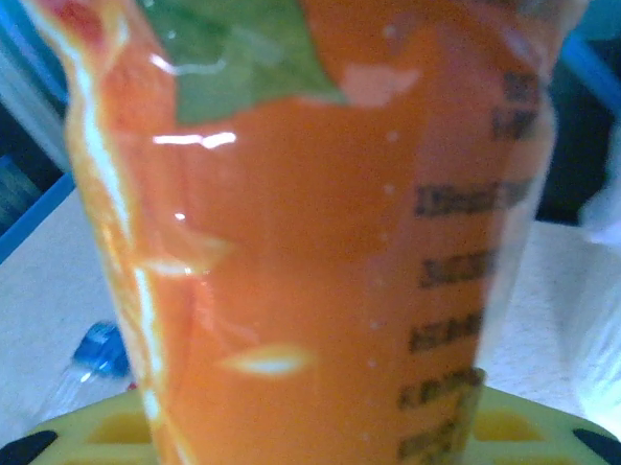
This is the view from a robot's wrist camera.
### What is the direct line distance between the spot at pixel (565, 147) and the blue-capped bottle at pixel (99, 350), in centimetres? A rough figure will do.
Estimated: 58 cm.

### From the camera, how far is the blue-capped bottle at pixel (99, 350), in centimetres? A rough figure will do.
46 cm.

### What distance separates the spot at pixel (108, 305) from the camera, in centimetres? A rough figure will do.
Around 58 cm.

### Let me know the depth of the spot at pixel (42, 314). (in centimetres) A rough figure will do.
Approximately 60 cm.

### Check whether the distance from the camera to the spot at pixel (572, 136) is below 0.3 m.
No

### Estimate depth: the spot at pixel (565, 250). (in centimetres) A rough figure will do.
Its depth is about 50 cm.

